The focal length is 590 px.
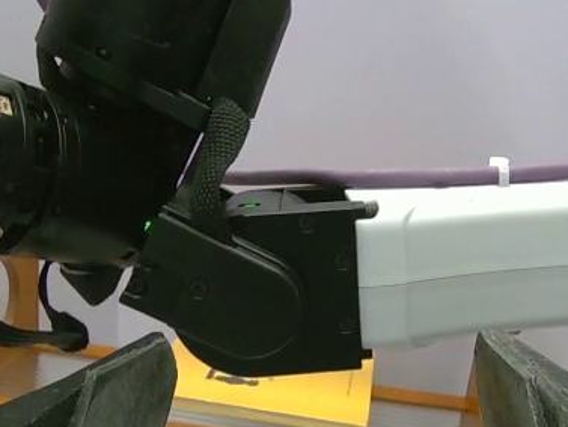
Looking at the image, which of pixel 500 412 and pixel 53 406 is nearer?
pixel 53 406

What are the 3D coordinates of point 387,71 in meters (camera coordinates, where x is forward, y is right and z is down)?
(0.638, 0.112, -0.150)

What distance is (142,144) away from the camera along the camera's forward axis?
20.9 cm

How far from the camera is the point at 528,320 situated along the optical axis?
8.03 inches

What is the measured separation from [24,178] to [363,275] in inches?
4.22

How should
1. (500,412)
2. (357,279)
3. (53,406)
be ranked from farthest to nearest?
(357,279) → (500,412) → (53,406)

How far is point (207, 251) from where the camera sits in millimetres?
188

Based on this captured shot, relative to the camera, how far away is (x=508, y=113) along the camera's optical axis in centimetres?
60.4

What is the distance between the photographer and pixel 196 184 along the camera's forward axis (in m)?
0.19

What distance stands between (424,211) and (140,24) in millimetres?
106

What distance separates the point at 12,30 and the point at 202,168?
558mm

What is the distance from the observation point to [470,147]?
0.62 m

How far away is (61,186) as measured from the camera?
191 mm

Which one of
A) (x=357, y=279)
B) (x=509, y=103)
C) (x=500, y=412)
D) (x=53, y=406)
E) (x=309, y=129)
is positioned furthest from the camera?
(x=309, y=129)

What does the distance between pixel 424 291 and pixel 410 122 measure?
1.525 ft

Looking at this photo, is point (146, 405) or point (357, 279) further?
point (357, 279)

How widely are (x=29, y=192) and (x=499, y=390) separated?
0.472ft

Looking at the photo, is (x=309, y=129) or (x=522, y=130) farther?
(x=309, y=129)

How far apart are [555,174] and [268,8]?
0.13 m

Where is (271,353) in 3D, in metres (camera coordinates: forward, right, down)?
(0.199, -0.004, 0.047)

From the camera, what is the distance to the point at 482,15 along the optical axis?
0.60 m

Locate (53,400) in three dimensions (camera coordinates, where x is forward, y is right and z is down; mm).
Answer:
(98, -38, 31)

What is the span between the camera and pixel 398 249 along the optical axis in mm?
196
